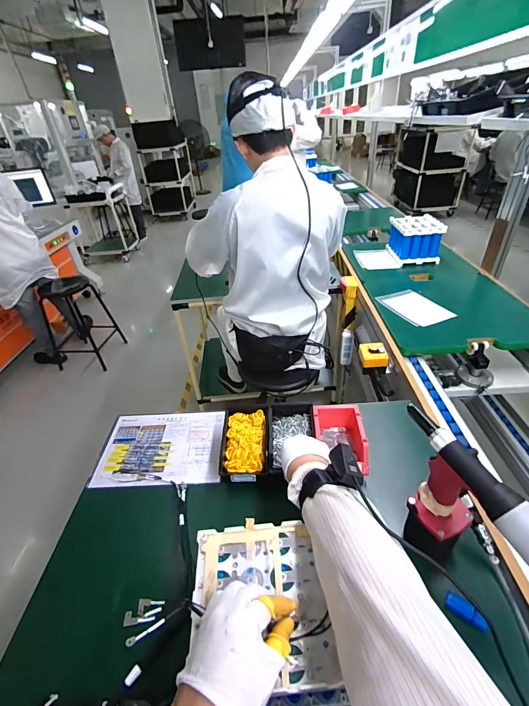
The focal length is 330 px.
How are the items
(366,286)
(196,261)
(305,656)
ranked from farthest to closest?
(366,286) > (196,261) > (305,656)

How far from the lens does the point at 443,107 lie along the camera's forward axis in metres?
1.264

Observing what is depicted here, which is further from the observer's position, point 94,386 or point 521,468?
point 94,386

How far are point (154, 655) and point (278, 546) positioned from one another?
254mm

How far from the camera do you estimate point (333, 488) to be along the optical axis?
46.2 centimetres

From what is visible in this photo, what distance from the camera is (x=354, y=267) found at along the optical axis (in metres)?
1.466

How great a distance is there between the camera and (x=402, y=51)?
6.651 feet

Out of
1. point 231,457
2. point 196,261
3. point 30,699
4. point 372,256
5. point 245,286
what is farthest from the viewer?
point 372,256

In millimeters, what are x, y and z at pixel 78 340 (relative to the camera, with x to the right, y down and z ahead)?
(-1460, -102, 2560)

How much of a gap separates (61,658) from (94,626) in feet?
0.169

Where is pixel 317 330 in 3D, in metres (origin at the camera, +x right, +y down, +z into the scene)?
(0.205, -0.088, 1.254)

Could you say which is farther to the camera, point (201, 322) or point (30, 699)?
point (201, 322)

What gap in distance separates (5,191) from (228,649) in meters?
2.481

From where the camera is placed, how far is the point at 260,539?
47.3 cm

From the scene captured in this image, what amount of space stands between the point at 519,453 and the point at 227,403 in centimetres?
125.8

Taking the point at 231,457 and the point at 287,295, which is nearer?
the point at 231,457

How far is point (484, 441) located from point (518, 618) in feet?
2.930

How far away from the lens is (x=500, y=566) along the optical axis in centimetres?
53.3

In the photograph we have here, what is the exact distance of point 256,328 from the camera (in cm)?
115.9

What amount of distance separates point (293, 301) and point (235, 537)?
2.647ft

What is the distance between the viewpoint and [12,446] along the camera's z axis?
204.5 cm

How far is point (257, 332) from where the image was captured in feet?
3.836

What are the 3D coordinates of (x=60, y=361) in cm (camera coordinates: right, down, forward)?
(-153.3, 6.0, 245.5)
